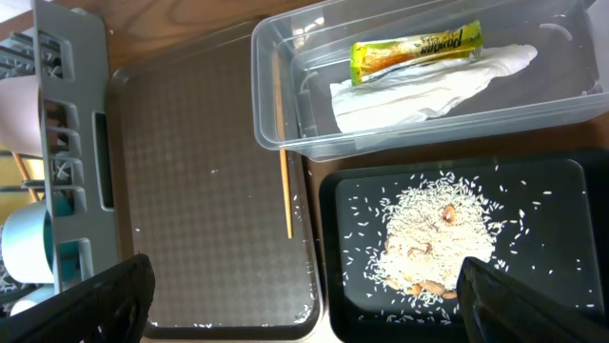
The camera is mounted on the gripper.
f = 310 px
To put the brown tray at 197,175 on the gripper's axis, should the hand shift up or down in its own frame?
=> Down
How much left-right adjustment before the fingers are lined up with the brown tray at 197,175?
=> 5.8 in to the left
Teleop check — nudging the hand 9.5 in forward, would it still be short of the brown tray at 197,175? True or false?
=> True
